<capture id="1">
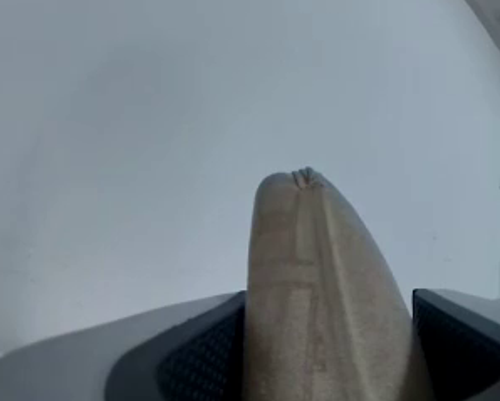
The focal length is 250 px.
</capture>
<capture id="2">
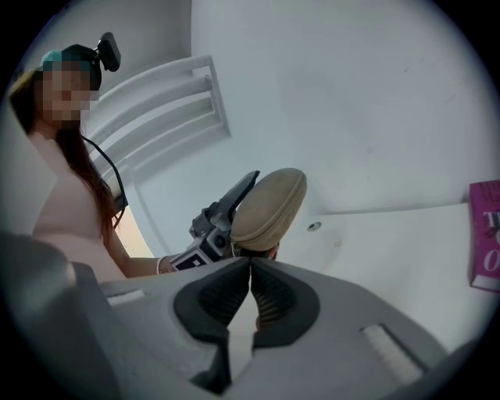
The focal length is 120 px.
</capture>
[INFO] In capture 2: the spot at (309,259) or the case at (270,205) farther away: The spot at (309,259).
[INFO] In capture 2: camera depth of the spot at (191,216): 868 mm.
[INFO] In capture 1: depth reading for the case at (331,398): 57 mm.
